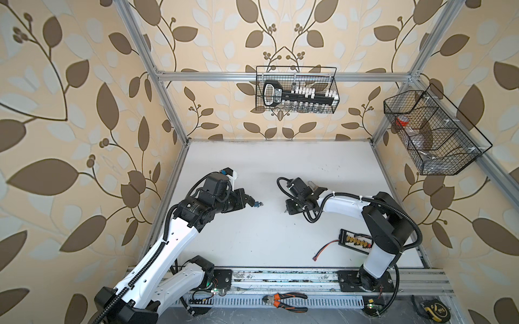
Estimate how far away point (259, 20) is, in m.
0.781
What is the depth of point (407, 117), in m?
0.880
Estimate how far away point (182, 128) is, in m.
1.206
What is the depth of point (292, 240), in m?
0.850
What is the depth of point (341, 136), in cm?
124.4
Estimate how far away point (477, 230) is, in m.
0.655
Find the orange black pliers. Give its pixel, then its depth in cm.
(274, 299), 70.3 cm
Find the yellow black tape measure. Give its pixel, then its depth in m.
(437, 310), 0.665 m
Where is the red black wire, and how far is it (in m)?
(321, 250), 0.823 m
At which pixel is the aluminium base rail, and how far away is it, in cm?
(318, 288), 74.1 cm
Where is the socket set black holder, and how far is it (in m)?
(303, 96), 0.840 m
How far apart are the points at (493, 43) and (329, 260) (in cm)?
91.0
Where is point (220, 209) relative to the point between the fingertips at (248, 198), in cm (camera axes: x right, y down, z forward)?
-6.9, 0.3, -15.3
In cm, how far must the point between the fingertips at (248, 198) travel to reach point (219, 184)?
21.2
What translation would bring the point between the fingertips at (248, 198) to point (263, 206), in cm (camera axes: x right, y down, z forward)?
5.3, 7.7, 20.7
